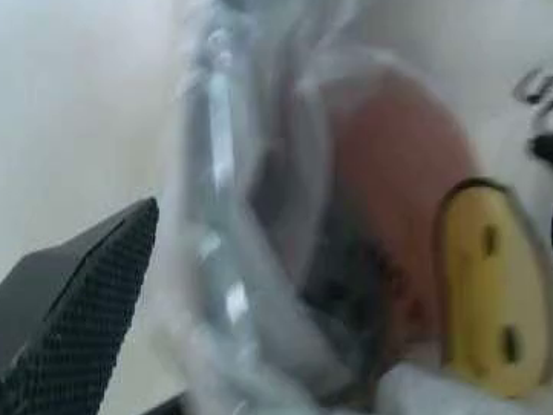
Query: Please tell me the depth of point x=489, y=160 as seen from the camera. (Unit: centimeters)
Result: 29.6 cm.
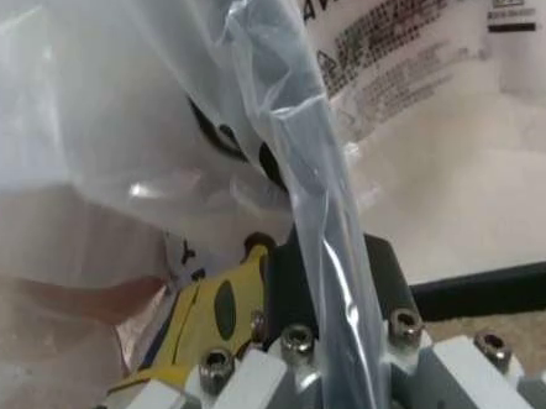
Query: Please tell me the depth of point x=439, y=218 as seen from the camera. (Unit: centimeters)
Result: 42.8 cm.
